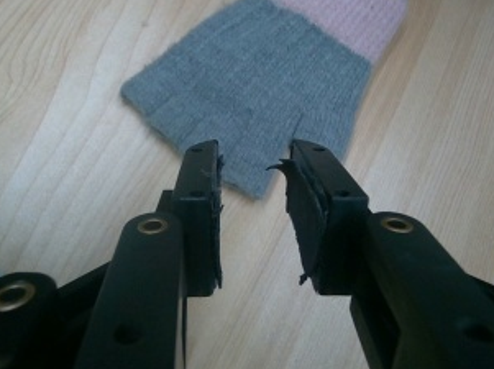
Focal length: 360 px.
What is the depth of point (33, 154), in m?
0.17
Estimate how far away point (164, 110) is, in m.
0.19
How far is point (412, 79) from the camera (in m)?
0.21
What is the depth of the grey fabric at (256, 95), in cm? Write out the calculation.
True size: about 11.0 cm
Edge pixels: (179, 42), (341, 153)
Size in pixels = sqrt((341 - 179)^2 + (153 - 42)^2) = 196 px
Depth = focal length * true size / size in pixels = 360 * 11.0 / 196 = 20.2 cm
